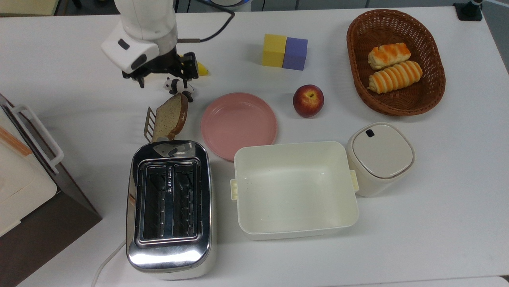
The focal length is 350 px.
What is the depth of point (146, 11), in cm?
51.2
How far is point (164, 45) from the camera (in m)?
0.599
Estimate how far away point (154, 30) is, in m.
0.559
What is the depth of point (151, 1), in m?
0.500
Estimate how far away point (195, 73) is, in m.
0.737
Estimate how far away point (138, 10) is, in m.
0.509
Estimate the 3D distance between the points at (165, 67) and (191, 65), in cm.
5.8
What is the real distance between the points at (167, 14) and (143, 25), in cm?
4.1
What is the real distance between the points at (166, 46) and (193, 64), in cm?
10.4
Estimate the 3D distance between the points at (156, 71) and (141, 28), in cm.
17.4
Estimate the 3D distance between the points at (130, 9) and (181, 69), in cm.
23.3
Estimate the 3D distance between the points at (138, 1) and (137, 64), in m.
0.124
